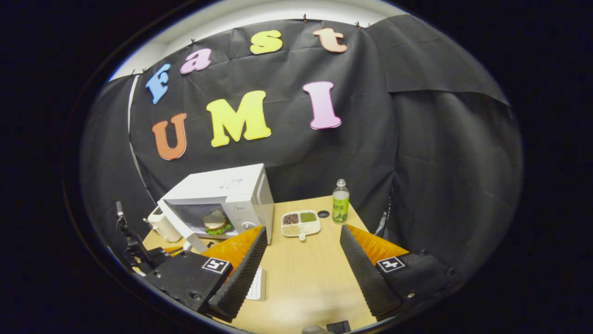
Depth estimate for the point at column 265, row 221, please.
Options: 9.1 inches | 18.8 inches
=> 18.8 inches
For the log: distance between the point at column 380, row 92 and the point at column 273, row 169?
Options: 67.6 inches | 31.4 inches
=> 31.4 inches
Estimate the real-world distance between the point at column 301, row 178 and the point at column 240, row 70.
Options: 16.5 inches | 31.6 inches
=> 31.6 inches
